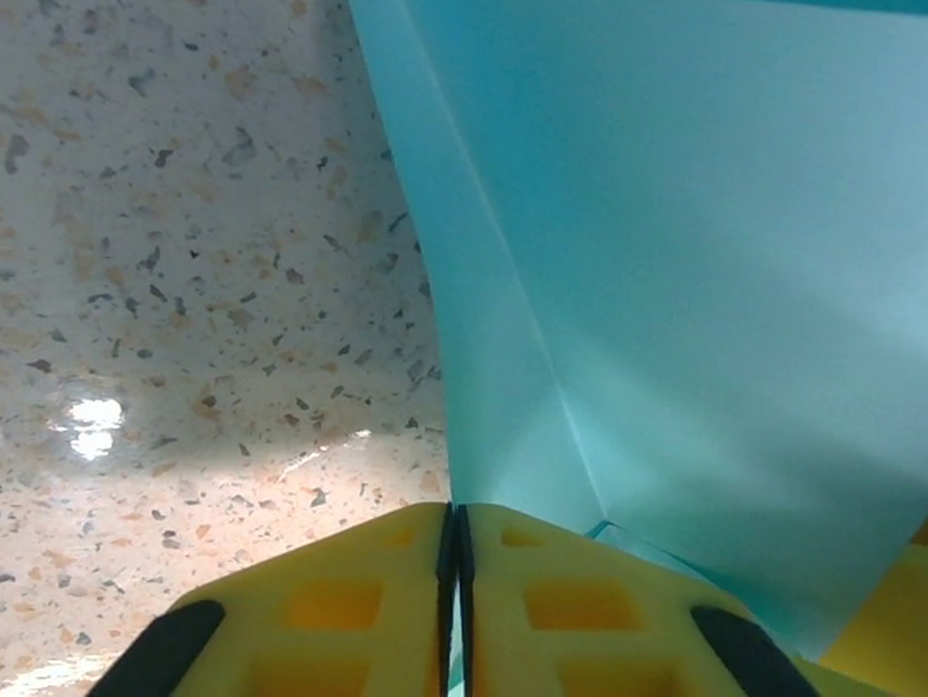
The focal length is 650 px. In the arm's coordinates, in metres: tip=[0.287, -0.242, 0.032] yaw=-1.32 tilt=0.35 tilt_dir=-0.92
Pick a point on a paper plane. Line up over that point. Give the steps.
Paper plane: pixel (698, 230)
Spot straight below the gripper: (417, 453)
Gap right in the image ≈ 0.050 m
Gap up in the image ≈ 0.037 m
Image right, in the arm's axes = (cos(yaw), sin(yaw)) = (cos(-1.32), sin(-1.32)) = (0.248, -0.969)
Image up, in the arm's axes = (-sin(yaw), cos(yaw)) = (0.969, 0.248)
Move = gap right * image right + gap up * image up = 0.050 * (0.248, -0.969) + 0.037 * (0.969, 0.248) = (0.048, -0.039) m
New position = tip + move = (0.287, -0.242) + (0.048, -0.039) = (0.335, -0.281) m
Distance to move = sqrt(0.048^2 + (-0.039)^2) = 0.062 m
Lined up already (within 0.02 m)? 0.062 >= 0.02, so no
